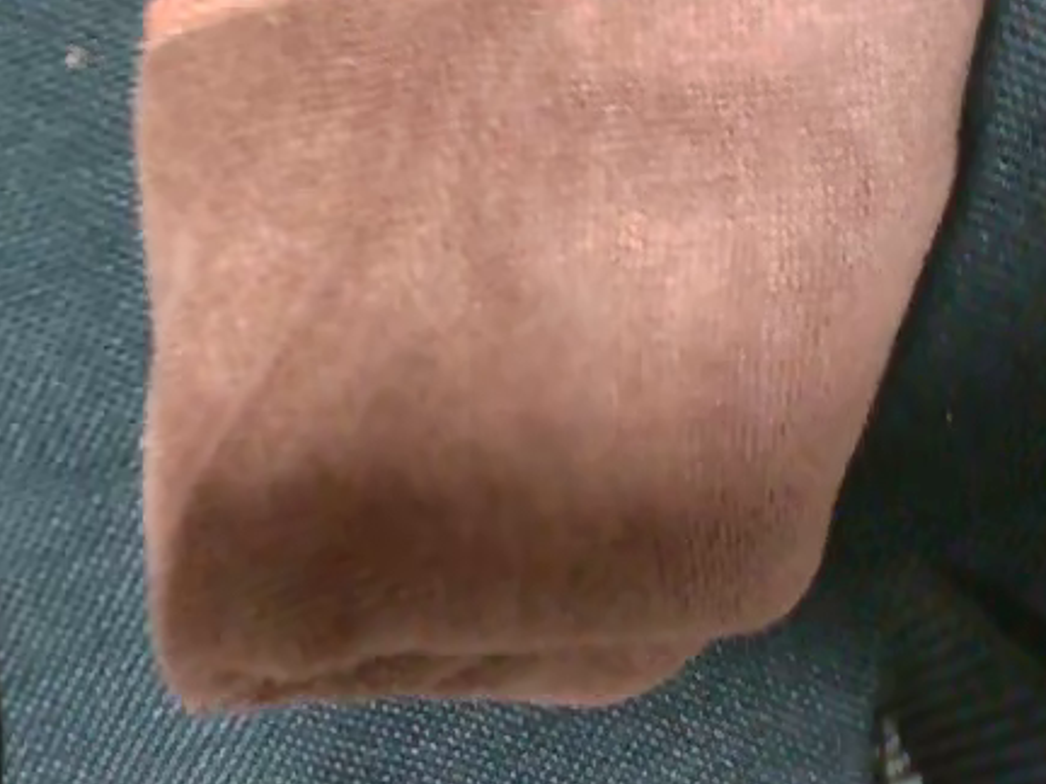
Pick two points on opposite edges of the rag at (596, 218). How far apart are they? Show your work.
Physical size ~ 8.8 cm
Edges: (141, 218), (940, 218)
Size in the image = 940 - 141 = 799 px
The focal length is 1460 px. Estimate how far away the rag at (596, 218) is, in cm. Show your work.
Depth = focal length * physical size / size in the image = 1460 * 8.8 / 799 = 16.1 cm
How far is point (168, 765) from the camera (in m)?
0.224
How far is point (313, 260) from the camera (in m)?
0.152
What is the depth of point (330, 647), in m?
0.153
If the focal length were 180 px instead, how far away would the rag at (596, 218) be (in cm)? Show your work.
Depth = focal length * physical size / size in the image = 180 * 8.8 / 799 = 2.0 cm
